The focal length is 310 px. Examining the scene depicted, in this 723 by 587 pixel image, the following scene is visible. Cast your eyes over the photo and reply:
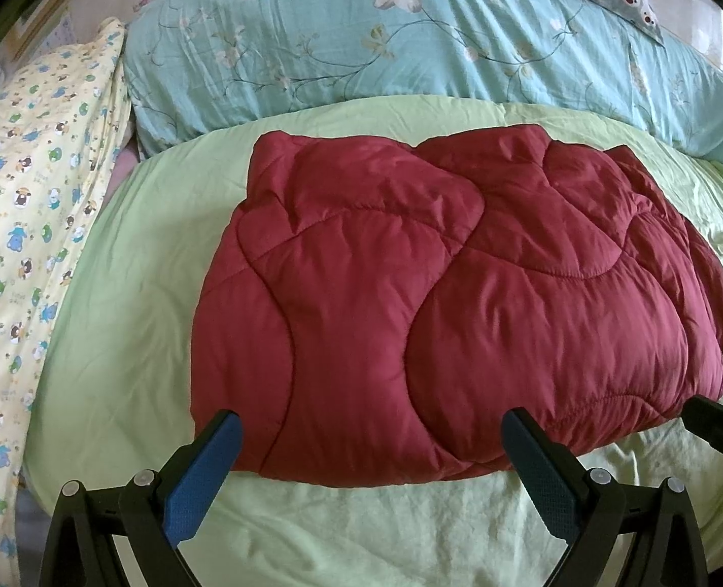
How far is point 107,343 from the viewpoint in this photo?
1.055 ft

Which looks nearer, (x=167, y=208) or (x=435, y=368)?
(x=435, y=368)

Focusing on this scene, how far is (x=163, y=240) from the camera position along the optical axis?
0.417 metres

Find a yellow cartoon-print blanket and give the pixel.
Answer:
(28,227)

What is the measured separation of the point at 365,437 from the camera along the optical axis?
0.536 feet

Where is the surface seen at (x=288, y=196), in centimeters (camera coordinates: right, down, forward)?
(-6.1, -8.2, 25.7)

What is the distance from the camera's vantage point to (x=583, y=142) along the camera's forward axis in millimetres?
448

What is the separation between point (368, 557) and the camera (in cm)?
17.4

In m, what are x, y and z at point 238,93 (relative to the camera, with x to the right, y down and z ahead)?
(-0.272, -0.442, 0.564)

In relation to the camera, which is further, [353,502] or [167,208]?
[167,208]

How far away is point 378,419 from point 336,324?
61 millimetres

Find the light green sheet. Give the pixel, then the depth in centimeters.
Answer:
[368,541], 18.2 centimeters

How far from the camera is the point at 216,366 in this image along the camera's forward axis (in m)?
0.193

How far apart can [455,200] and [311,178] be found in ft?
0.397

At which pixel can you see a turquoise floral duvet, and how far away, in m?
(418, 49), 0.447 m

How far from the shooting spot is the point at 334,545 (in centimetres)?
18.2

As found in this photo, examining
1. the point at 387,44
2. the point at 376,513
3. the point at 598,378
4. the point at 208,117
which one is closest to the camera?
the point at 598,378

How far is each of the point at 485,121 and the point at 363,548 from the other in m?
0.669

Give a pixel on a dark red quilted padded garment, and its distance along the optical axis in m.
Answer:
(444, 304), 0.187 m

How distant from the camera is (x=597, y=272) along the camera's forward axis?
17.5cm

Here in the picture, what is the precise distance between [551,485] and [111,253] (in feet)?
1.969
